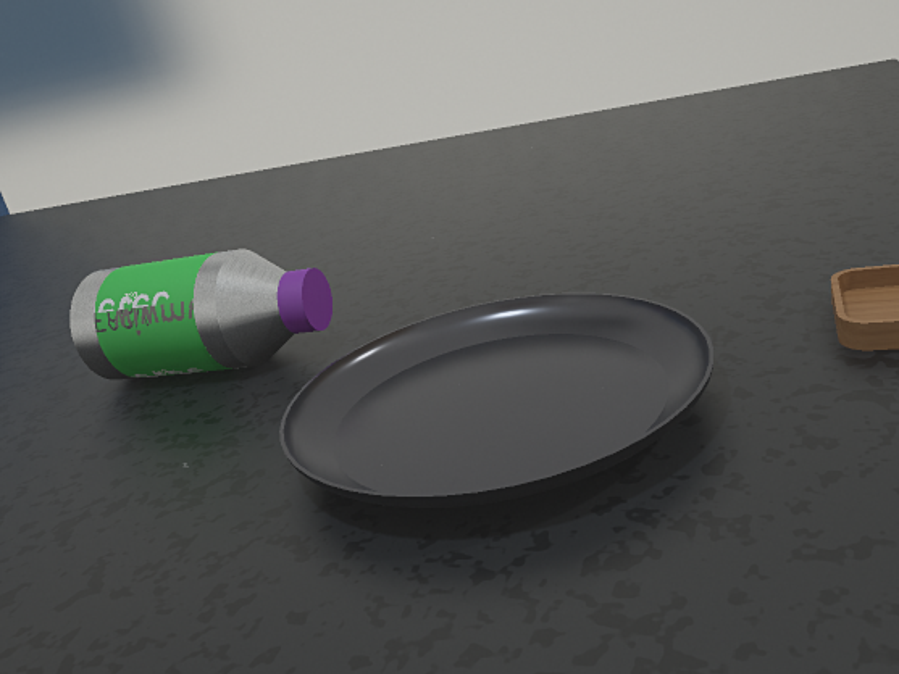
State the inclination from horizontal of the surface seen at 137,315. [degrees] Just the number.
66
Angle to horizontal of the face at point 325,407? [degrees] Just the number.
31
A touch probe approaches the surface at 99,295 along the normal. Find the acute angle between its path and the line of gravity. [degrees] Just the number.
40
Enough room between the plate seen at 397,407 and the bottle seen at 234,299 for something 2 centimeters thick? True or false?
True
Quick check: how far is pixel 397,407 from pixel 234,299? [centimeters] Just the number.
11
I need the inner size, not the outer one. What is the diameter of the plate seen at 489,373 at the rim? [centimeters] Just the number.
15
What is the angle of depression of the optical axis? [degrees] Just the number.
21
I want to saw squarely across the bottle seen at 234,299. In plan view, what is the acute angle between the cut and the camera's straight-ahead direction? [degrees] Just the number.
16
